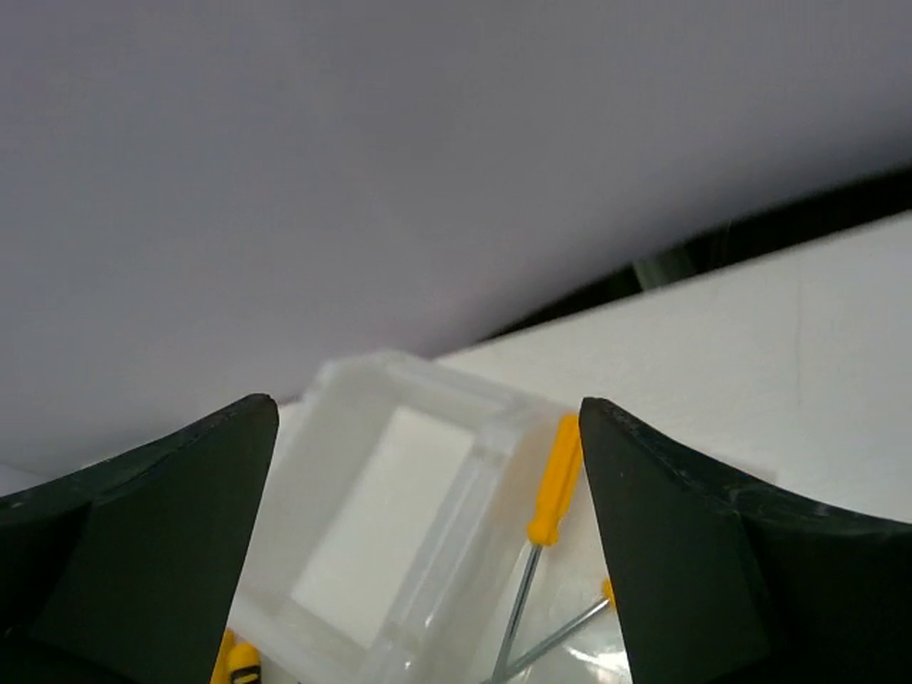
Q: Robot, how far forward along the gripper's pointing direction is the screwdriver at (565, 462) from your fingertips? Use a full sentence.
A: The approach depth from the fingertips to the screwdriver at (565, 462) is about 6.0 cm.
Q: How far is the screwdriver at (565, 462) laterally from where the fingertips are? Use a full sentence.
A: The sideways correction needed to align the end effector with the screwdriver at (565, 462) is 6.9 cm right.
